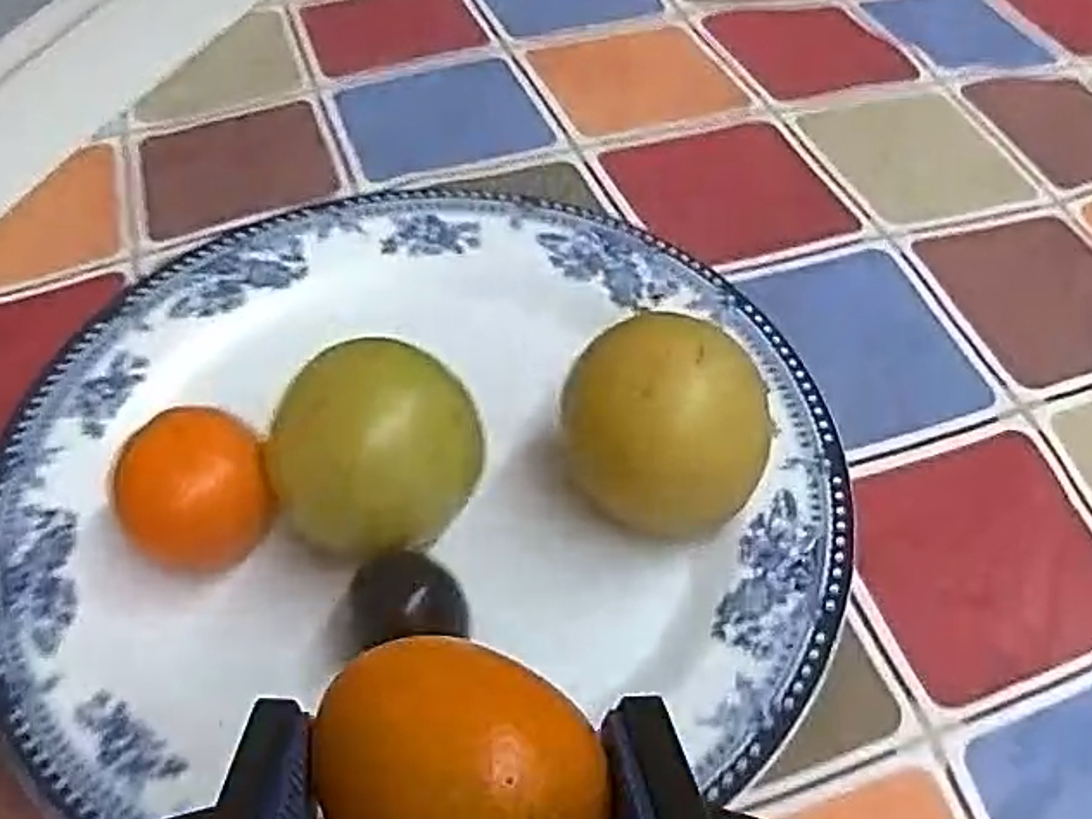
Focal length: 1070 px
Operator: Suppose the picture is rotated 270 degrees counterclockwise. Is the blue-and-white patterned plate near column 118, row 669 then in the bottom or top half?
Robot: top
Operator: If the image were rotated 90 degrees counterclockwise, would the small yellow fruit near column 666, row 396 be above or below the dark fruit near column 398, row 598?
Robot: above
Operator: Suppose the picture is spun 180°: on which side of the small yellow fruit near column 666, row 396 does the dark fruit near column 398, row 598 land, right or left?
Robot: right
Operator: Suppose someone pokes the blue-and-white patterned plate near column 118, row 669 so it slides left in the picture; does it go away from the centre or toward the centre of the frame?
Robot: away from the centre
